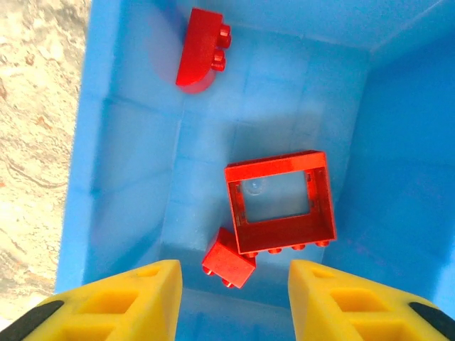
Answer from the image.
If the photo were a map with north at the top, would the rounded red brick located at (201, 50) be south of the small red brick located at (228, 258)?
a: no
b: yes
a
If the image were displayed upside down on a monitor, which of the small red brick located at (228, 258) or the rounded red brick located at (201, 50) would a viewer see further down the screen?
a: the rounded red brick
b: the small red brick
a
